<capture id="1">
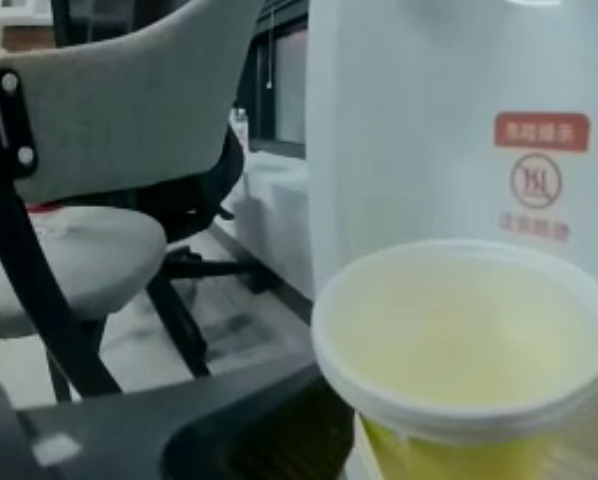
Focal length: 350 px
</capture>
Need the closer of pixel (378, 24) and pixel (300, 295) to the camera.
It looks like pixel (378, 24) is nearer.
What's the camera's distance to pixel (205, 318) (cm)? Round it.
It's 124 cm away.
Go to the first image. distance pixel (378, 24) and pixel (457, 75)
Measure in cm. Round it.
Estimated: 4 cm.
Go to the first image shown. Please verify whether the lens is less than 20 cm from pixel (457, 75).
yes
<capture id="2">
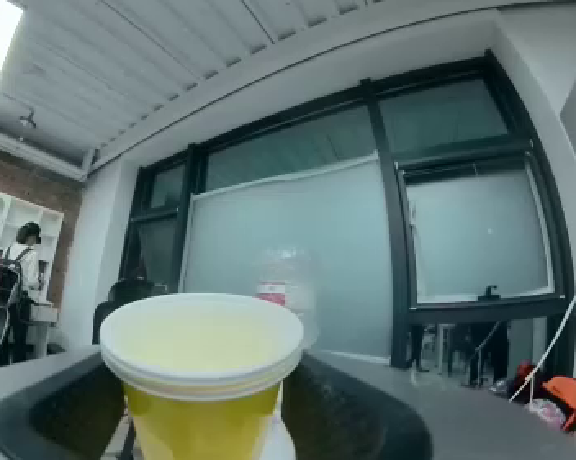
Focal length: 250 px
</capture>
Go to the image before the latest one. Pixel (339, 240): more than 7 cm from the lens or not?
yes
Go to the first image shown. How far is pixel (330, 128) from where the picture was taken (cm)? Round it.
Around 14 cm.
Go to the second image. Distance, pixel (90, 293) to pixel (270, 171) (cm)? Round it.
224 cm or so.
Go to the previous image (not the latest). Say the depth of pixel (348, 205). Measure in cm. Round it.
Estimated at 15 cm.
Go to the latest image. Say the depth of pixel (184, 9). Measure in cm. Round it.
About 123 cm.
